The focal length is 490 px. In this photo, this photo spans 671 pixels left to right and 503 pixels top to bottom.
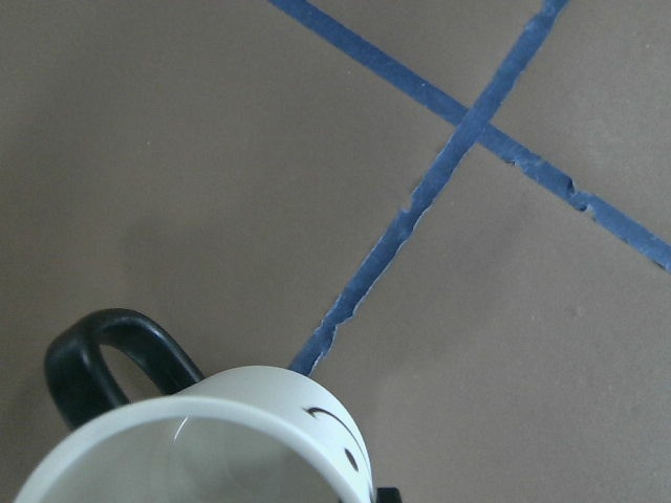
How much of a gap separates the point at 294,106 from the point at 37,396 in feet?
0.54

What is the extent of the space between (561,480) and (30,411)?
0.23 m

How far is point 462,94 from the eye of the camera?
0.21 m

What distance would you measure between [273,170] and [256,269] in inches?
1.71

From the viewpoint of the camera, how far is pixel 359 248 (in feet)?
0.68

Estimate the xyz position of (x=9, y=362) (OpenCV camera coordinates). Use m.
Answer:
(-0.139, 0.046, 0.207)

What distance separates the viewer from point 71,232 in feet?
0.69

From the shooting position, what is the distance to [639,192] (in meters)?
0.21

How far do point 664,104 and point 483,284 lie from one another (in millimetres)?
110

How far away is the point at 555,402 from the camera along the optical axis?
203 millimetres

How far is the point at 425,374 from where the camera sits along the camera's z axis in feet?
0.67

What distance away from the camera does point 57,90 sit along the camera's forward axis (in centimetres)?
21.3

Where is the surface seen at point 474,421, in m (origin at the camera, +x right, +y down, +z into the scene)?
(0.058, 0.070, 0.203)

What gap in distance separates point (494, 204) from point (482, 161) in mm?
19

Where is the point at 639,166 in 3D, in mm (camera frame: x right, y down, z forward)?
(129, -37, 207)

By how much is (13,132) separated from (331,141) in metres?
0.14

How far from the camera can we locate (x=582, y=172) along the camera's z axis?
20.7 centimetres

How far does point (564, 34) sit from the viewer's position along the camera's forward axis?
0.689ft
